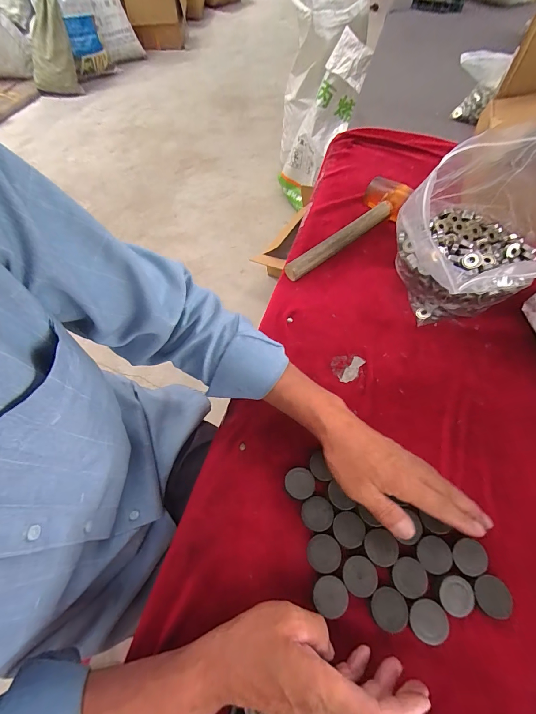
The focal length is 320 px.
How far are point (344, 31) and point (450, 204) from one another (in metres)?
1.271

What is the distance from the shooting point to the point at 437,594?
30.1 centimetres

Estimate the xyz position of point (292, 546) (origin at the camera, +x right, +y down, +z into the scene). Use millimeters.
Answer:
(25, 194, 328)

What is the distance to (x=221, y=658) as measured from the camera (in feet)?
0.804

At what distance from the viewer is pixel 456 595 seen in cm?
29.9

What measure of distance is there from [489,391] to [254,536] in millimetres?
344

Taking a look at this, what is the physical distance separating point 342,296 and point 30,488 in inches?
17.49

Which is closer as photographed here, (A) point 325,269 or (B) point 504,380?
(B) point 504,380

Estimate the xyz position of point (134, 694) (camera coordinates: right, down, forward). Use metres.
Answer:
(-0.099, 0.250, 0.239)

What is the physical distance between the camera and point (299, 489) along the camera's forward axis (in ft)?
1.149

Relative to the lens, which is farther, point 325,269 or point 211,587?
point 325,269

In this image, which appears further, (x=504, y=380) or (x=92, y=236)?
(x=504, y=380)

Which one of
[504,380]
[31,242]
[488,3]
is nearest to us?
[31,242]

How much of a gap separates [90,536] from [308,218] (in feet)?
1.912

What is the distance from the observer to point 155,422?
47.2 centimetres

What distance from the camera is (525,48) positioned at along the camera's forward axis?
0.554 meters

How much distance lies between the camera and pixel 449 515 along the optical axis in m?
0.303

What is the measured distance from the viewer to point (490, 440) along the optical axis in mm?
388

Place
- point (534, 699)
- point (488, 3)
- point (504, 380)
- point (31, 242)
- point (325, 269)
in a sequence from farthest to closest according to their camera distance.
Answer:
point (488, 3) → point (325, 269) → point (504, 380) → point (534, 699) → point (31, 242)

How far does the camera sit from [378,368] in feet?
1.444

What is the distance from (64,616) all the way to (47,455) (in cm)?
27.5

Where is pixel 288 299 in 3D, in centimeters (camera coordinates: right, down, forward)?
(3.1, -9.0, 50.1)

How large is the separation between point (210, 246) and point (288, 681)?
161.7cm
